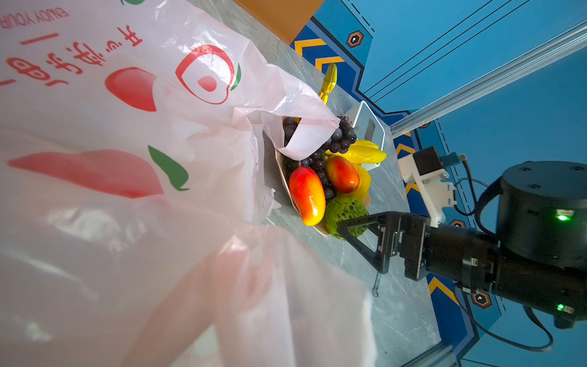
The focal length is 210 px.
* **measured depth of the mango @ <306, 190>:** 0.29 m.
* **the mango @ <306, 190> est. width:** 0.05 m.
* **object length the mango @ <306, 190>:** 0.08 m.
